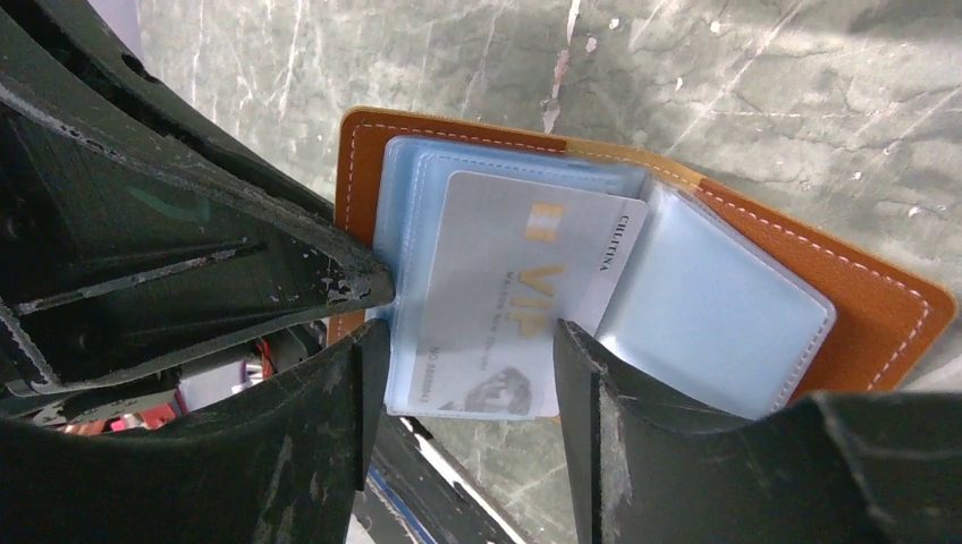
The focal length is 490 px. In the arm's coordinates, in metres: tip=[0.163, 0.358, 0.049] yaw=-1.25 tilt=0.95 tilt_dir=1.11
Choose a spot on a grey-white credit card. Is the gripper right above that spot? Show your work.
Grey-white credit card: pixel (511, 283)
Spot straight below the gripper: (471, 331)
Offset right in the image ≈ 0.013 m
Offset up in the image ≈ 0.017 m
Image right, in the arm's axes = (cos(yaw), sin(yaw)) = (cos(-1.25), sin(-1.25)) = (0.315, -0.949)
Image up, in the arm's axes = (-sin(yaw), cos(yaw)) = (0.949, 0.315)
Move = offset right × image right + offset up × image up = 0.013 × (0.315, -0.949) + 0.017 × (0.949, 0.315) = (0.020, -0.007) m
New position = tip + move = (0.163, 0.358) + (0.020, -0.007) = (0.183, 0.351) m
Length of the move = √(0.020² + (-0.007)²) = 0.021 m
Lined up (within 0.02 m)? 0.021 ≥ 0.02, so no
